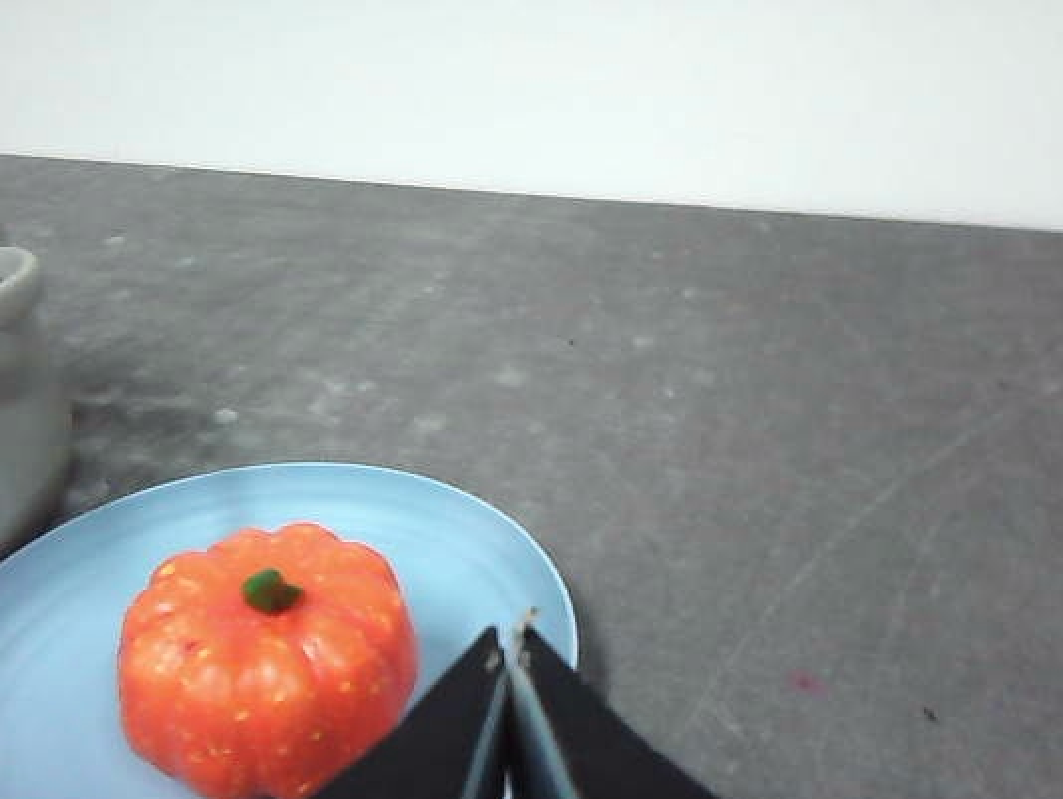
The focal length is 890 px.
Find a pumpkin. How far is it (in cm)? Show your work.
Position in the image: (269, 652)
Endpoints: (120, 679), (417, 652)
Size in pixels = √((417 − 120)² + (679 − 652)²) = 298 px
Actual size ≈ 7.7 cm
Depth = focal length × actual size ÷ size in pixels = 890 × 7.7 ÷ 298 = 23.0 cm
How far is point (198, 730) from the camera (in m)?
0.221
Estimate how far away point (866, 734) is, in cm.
27.4
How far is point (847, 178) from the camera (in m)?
0.690
